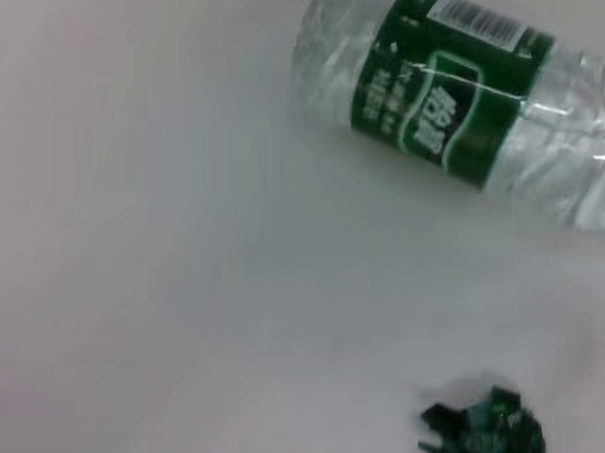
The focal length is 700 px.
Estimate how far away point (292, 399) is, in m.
0.253
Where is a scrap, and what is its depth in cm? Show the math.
Pixel: (486, 429)
Endpoints: (421, 419), (536, 419)
Size in the image = 536 - 421 = 115 px
Real size ≈ 4.0 cm
Depth = focal length · real size / size in the image = 700 · 4.0 / 115 = 24.3 cm
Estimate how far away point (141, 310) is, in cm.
26.6
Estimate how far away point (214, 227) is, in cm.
27.5
